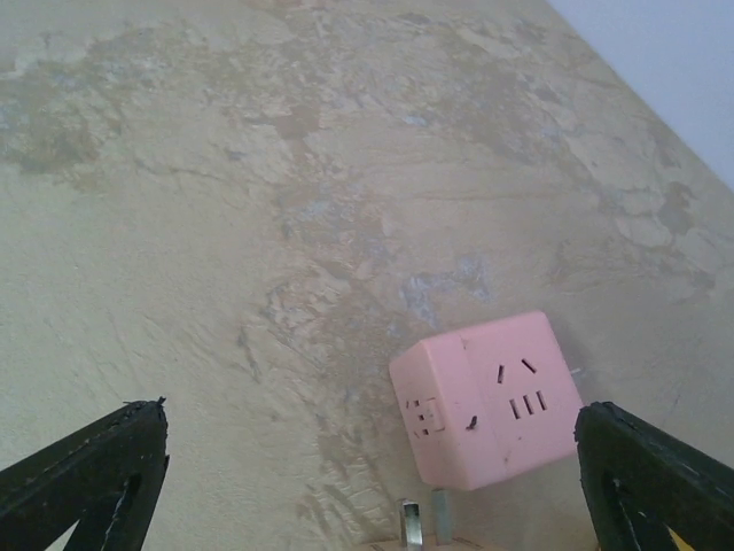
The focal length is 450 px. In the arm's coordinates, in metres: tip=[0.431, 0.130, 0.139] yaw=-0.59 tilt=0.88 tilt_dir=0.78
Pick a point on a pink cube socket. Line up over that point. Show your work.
Pink cube socket: pixel (490, 402)
Where the gripper would land: (306, 447)
Offset right in the picture ≈ 0.064 m
Offset up in the picture ≈ 0.015 m
Picture right, in the arm's axes = (cos(yaw), sin(yaw)) = (cos(-0.59), sin(-0.59)) = (0.831, -0.556)
Picture up, in the arm's axes = (-sin(yaw), cos(yaw)) = (0.556, 0.831)
Move = offset right × picture right + offset up × picture up = 0.064 × (0.831, -0.556) + 0.015 × (0.556, 0.831) = (0.062, -0.023) m
Target = tip + move = (0.431, 0.130) + (0.062, -0.023) = (0.493, 0.107) m
Distance to move = √(0.062² + (-0.023)²) = 0.066 m
Already lined up (within 0.02 m)? 0.066 ≥ 0.02, so no
